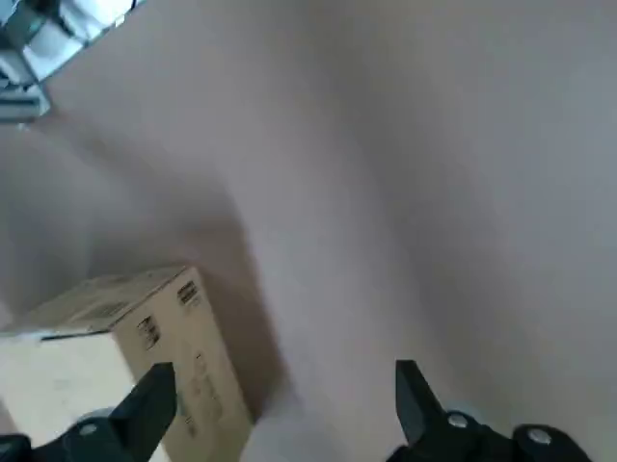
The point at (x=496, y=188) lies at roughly 0.476 m from the camera.
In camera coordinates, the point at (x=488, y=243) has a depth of 0.500 m.
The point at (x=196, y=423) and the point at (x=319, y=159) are 0.418 m apart.
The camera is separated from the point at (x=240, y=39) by 0.490 m.
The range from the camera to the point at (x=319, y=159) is 0.516 m.
